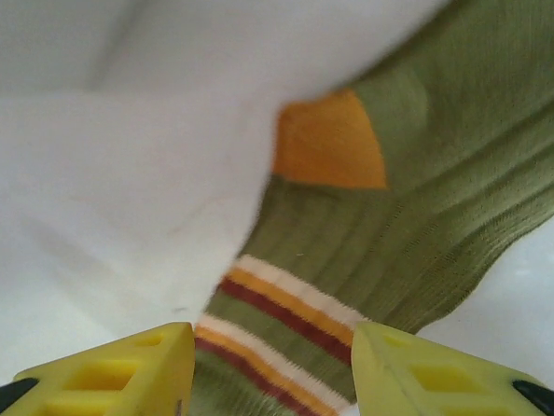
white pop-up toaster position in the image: white pop-up toaster not found
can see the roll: false
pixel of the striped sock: (401, 239)
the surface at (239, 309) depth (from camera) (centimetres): 18.9
